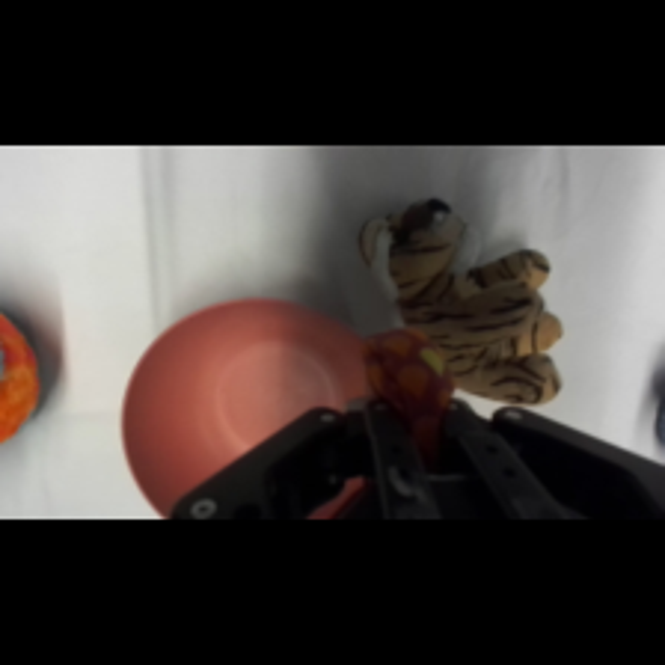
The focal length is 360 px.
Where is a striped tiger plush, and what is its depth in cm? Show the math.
Pixel: (494, 328)
Endpoints: (410, 209), (557, 391)
Apparent size = sqrt((557 - 410)^2 + (391 - 209)^2) = 234 px
Real size: about 12.7 cm
Depth = focal length * real size / apparent size = 360 * 12.7 / 234 = 19.5 cm
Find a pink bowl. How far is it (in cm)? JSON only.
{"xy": [224, 378], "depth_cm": 26.5}
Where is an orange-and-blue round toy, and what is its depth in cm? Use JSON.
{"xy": [19, 378], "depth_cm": 23.4}
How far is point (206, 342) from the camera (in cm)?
23.6
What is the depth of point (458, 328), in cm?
20.3
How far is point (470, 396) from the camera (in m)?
0.274
